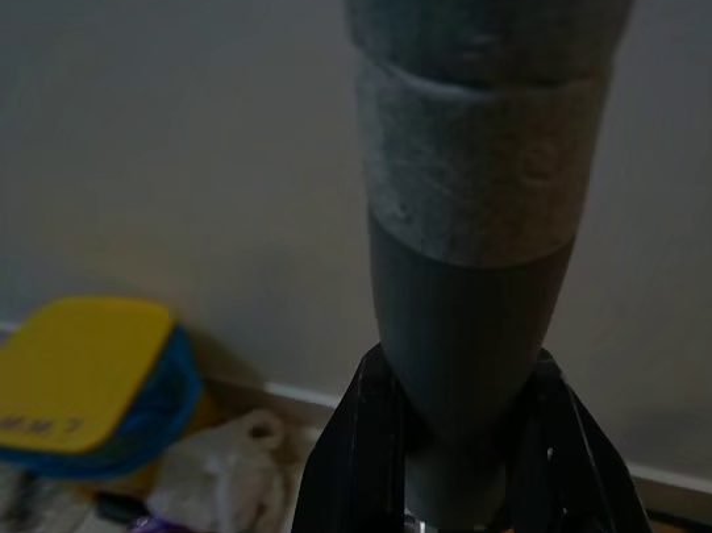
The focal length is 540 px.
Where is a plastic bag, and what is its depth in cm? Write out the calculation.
Position in the image: (217, 478)
Opposite edges: (200, 531), (259, 410)
Span in pixels = √((259 - 200)² + (531 - 410)²) = 135 px
Real span ≈ 20.2 cm
Distance = focal length × real span / span in pixels = 540 × 20.2 / 135 = 80.8 cm
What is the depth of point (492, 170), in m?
0.06
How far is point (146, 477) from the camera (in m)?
0.76
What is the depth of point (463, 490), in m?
0.09
